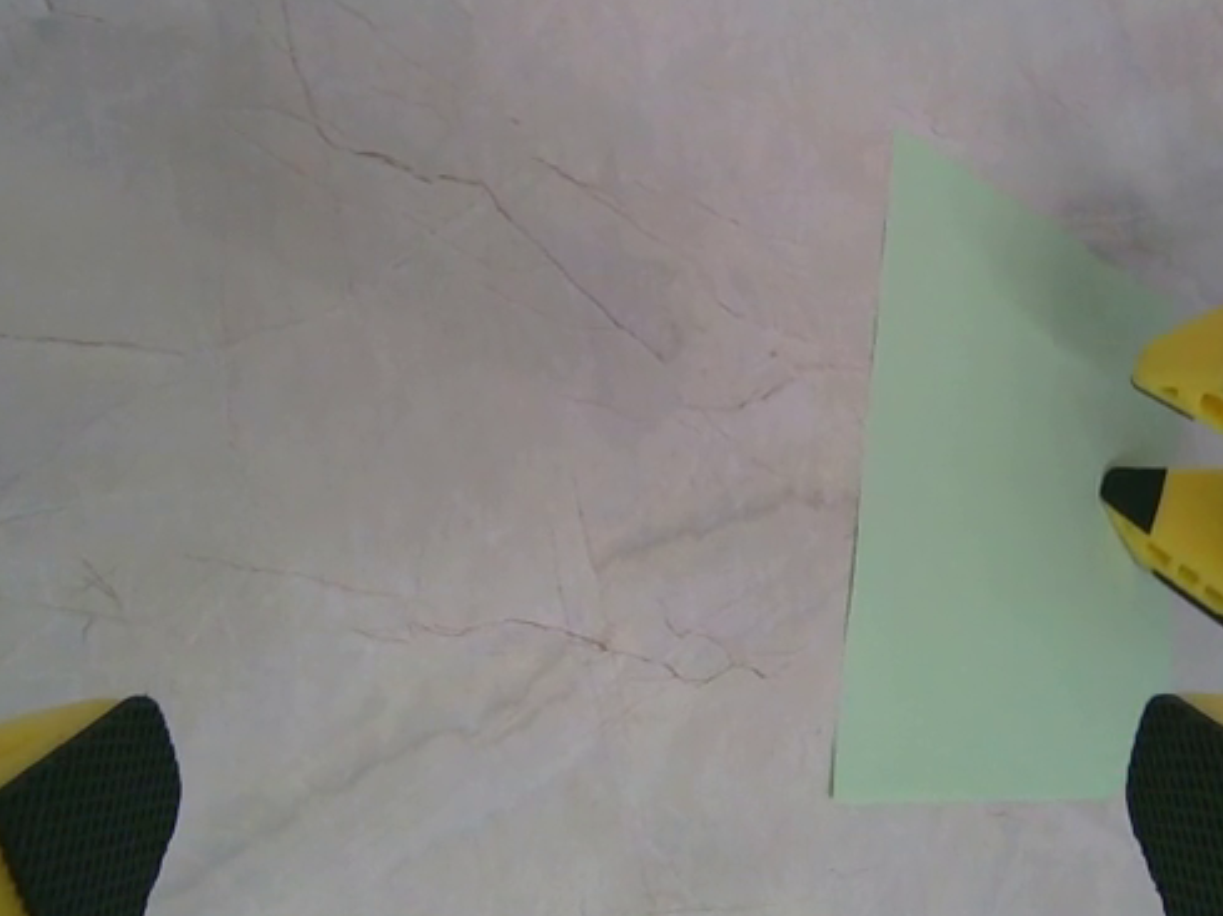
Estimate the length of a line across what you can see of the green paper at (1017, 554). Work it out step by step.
Actual size ~ 19.8 cm
Opposite edges: (994, 800), (1048, 224)
Size in the image = sqrt((1048 - 994)**2 + (800 - 224)**2) = 579 px
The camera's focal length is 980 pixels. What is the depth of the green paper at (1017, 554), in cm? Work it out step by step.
Depth = focal length * actual size / size in the image = 980 * 19.8 / 579 = 33.5 cm
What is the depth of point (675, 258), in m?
0.240
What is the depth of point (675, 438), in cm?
23.5
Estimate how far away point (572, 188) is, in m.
0.222
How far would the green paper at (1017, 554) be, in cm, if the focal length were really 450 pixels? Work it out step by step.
Depth = focal length * actual size / size in the image = 450 * 19.8 / 579 = 15.4 cm
